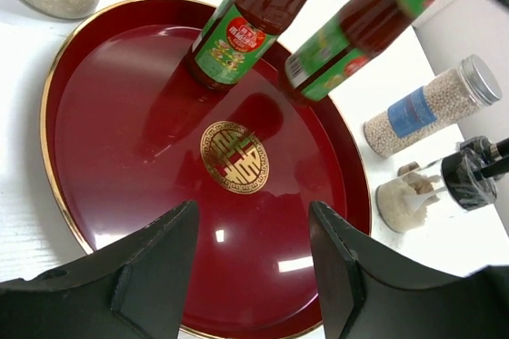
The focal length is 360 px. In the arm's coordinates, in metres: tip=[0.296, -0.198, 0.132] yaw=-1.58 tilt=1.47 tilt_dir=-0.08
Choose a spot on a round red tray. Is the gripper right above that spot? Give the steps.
Round red tray: pixel (139, 141)
Where the gripper would land: (148, 273)
Error right in the picture ~ -0.025 m
Error up in the picture ~ 0.093 m
Picture right, in the arm's axes = (cos(yaw), sin(yaw)) = (cos(-1.58), sin(-1.58)) = (-0.009, -1.000)
Picture up, in the arm's axes = (-sin(yaw), cos(yaw)) = (1.000, -0.009)
Move = error right * picture right + error up * picture up = -0.025 * (-0.009, -1.000) + 0.093 * (1.000, -0.009) = (0.093, 0.024) m
New position = tip + move = (0.296, -0.198) + (0.093, 0.024) = (0.389, -0.174) m
Distance to move = sqrt(0.093**2 + 0.024**2) = 0.096 m
Lined up (within 0.02 m)? 0.096 >= 0.02, so no
